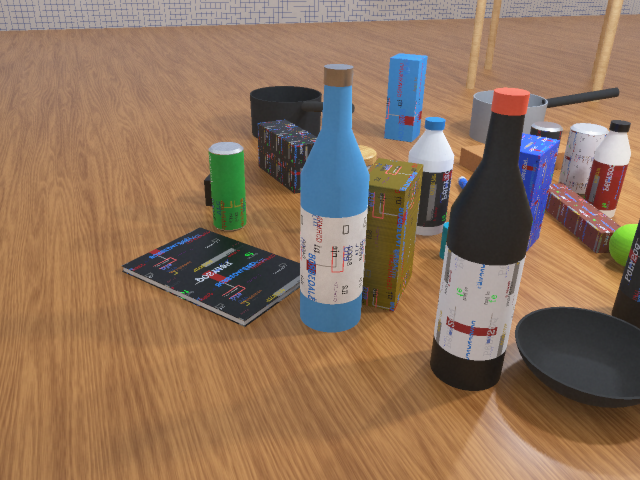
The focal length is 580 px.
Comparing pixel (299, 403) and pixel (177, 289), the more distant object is pixel (177, 289).
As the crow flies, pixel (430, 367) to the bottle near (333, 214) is 0.199 metres.
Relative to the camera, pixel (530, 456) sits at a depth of 0.526 metres.
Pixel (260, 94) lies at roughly 1.417 metres from the camera.
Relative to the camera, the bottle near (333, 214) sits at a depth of 0.617 metres.
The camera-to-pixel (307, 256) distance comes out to 0.656 metres.
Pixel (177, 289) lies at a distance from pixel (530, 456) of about 0.456 metres.
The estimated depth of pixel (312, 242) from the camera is 0.642 metres.
